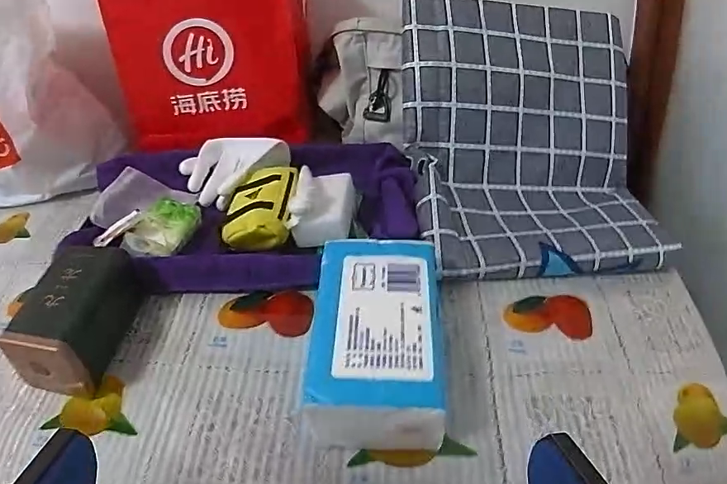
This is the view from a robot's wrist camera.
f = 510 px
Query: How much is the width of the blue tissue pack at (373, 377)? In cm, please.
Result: 8.9
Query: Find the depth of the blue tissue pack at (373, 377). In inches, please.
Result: 12.2
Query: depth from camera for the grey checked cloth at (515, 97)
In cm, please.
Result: 48.6
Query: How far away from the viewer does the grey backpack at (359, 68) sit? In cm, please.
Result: 55.4
